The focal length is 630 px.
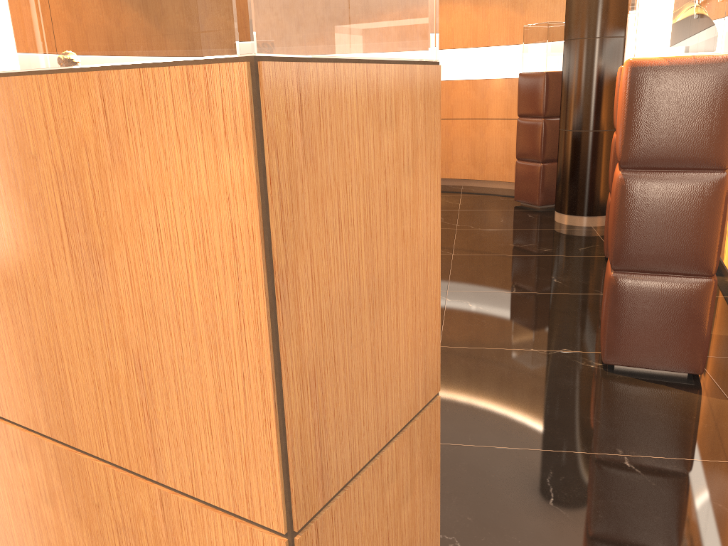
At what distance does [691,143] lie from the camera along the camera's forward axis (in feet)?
9.04

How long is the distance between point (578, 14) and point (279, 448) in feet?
20.1

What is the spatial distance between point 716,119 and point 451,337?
1.74 metres

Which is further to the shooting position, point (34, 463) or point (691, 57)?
point (691, 57)

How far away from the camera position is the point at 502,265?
16.6 feet

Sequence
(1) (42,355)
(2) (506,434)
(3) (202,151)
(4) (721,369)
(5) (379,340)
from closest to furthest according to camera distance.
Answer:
(3) (202,151)
(5) (379,340)
(1) (42,355)
(2) (506,434)
(4) (721,369)

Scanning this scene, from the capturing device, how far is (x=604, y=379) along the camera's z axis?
3.09 metres

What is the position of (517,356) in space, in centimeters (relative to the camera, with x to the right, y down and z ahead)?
(82, 45, 338)

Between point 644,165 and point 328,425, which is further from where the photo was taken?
point 644,165

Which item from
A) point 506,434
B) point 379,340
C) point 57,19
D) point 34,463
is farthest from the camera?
point 506,434

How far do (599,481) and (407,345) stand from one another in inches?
69.0

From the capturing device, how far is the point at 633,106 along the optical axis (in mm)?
2798

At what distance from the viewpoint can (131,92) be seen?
2.15 feet

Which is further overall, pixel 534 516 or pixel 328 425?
pixel 534 516

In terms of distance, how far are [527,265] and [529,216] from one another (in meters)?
1.95

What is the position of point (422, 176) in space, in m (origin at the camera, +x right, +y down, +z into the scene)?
(0.08, -0.13, 0.88)

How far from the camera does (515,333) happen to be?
3698mm

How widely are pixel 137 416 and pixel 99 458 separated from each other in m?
0.14

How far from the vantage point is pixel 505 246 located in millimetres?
5641

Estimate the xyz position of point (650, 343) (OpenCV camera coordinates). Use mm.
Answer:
(1385, 342, 3052)

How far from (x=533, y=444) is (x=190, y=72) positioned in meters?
2.31

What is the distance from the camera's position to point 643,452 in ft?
8.15

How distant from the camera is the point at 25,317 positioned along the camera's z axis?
881 millimetres
